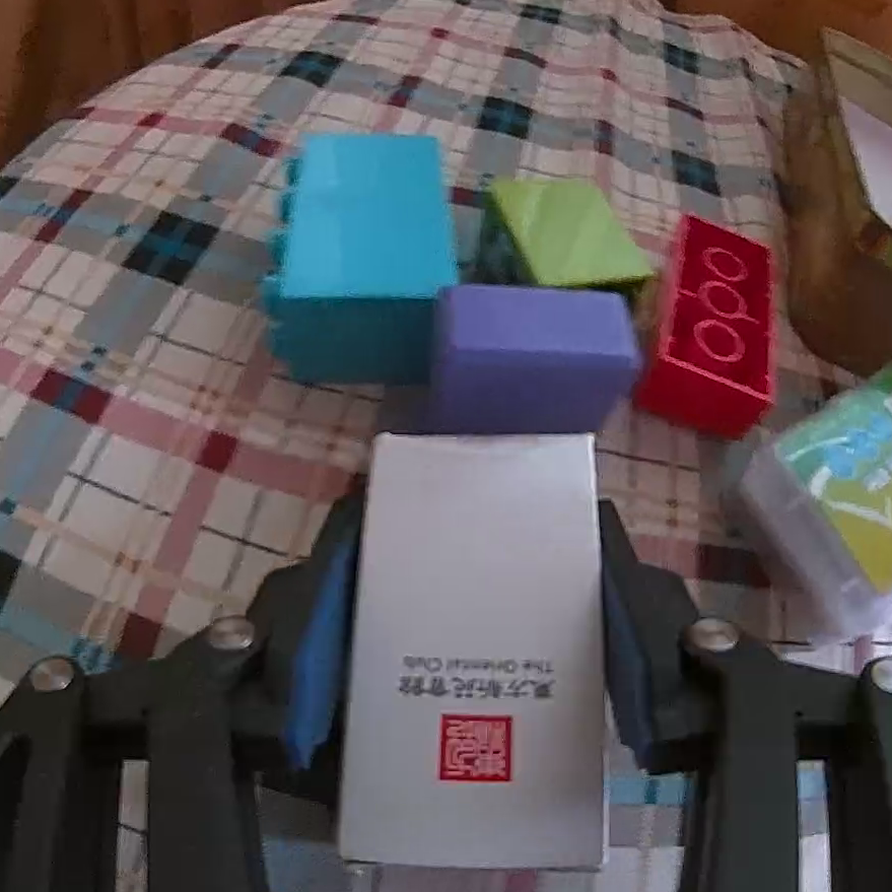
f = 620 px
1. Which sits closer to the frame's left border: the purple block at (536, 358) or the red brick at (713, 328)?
the purple block
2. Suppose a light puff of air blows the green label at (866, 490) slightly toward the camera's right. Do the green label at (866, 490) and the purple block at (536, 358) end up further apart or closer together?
further apart
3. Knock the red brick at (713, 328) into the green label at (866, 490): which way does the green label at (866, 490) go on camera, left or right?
right
